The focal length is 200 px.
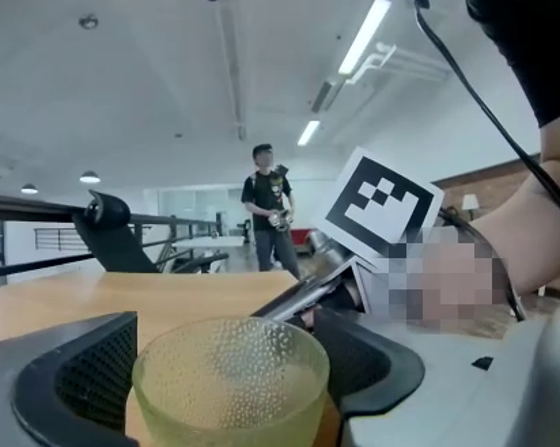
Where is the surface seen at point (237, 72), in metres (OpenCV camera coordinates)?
(-0.581, -2.491, 2.840)

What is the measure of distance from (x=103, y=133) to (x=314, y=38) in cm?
484.1

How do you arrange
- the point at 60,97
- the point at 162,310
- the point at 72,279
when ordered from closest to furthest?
the point at 162,310 < the point at 72,279 < the point at 60,97

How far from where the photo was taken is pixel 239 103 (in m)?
3.735

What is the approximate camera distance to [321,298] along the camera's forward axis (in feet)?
0.518

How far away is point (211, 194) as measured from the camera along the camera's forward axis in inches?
221.63

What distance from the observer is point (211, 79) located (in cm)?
298.1

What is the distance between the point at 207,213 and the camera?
5.630 meters

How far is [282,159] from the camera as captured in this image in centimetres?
591.4

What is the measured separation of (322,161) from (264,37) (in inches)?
164.78

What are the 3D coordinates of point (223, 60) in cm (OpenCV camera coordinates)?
(-75.5, -260.6, 262.1)

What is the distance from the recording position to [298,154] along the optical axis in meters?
6.024

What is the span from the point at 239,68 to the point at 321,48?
132.3cm

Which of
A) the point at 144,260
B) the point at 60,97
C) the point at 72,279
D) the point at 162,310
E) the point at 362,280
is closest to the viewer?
the point at 362,280

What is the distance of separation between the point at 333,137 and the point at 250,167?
8.180 feet

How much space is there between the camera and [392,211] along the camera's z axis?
5.93 inches

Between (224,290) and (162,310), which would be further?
(224,290)

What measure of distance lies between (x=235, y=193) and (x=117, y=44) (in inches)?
181.60

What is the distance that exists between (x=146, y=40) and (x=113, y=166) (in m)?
3.995

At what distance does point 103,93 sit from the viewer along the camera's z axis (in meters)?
2.320

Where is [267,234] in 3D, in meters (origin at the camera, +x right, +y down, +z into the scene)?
(-0.133, 0.116, 2.189)

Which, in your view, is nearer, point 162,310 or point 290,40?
point 162,310

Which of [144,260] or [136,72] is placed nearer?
[144,260]
